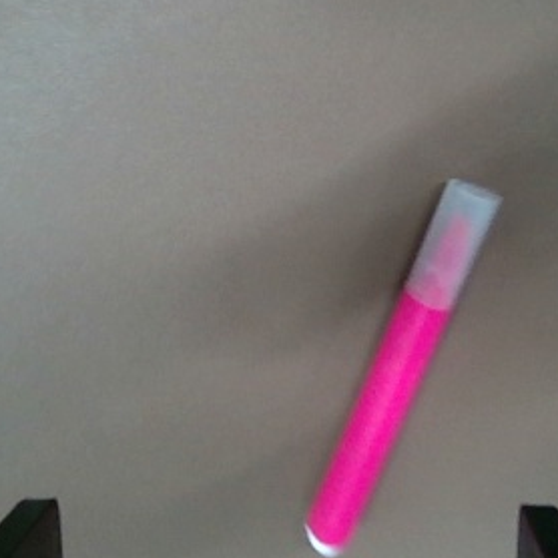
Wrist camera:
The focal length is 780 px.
1. The magenta pen at pixel 398,376 — how wide is it in reality? Measure in millimeters. Reply in plain English.
To fit around the magenta pen at pixel 398,376, the fingers should spread 16 millimeters.
2. At what distance from the camera does the magenta pen at pixel 398,376 appear? Measure in millimeters. Reply in plain English.
From where the picture was taken, the magenta pen at pixel 398,376 is about 235 millimeters away.
